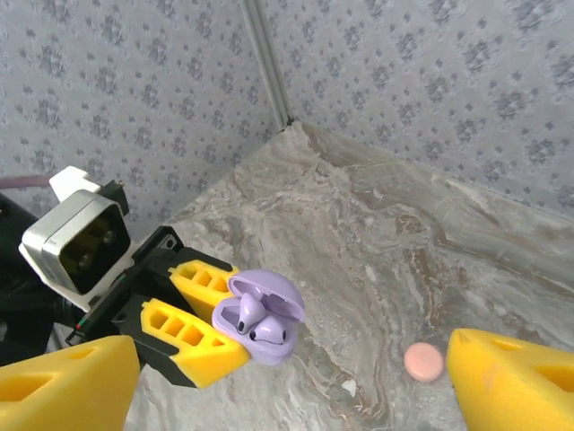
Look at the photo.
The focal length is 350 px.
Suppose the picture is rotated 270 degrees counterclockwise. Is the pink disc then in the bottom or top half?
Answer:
Bottom
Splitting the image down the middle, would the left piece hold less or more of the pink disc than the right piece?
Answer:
Less
